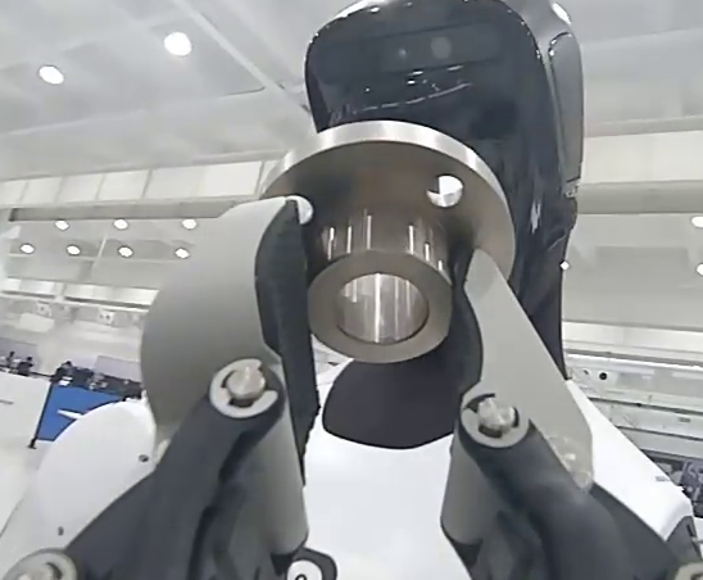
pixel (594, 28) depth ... 406 centimetres
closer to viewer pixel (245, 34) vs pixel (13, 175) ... pixel (245, 34)
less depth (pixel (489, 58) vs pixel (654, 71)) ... pixel (489, 58)
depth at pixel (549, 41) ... 32 centimetres
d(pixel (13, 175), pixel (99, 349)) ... 223 centimetres
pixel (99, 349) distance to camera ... 688 centimetres
